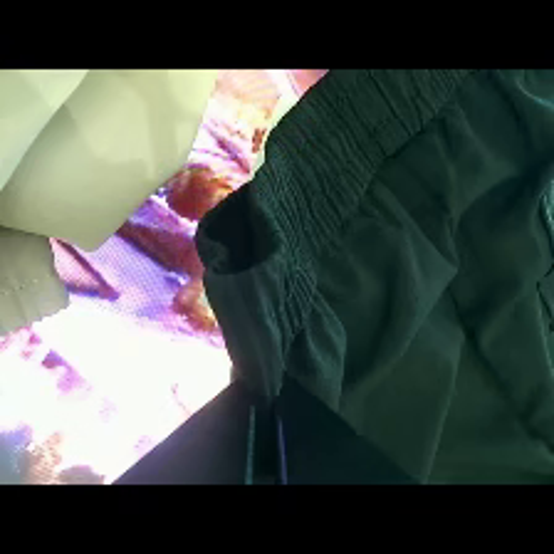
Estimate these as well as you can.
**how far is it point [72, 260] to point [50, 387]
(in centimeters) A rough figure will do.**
It's about 5 centimeters.

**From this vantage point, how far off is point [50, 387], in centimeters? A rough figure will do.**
I'd estimate 22 centimeters.

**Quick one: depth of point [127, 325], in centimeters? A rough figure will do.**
Somewhere near 24 centimeters.

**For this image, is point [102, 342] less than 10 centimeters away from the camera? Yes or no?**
no

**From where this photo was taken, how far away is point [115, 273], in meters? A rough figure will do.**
Looks like 0.23 meters.

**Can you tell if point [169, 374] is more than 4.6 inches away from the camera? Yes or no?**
yes

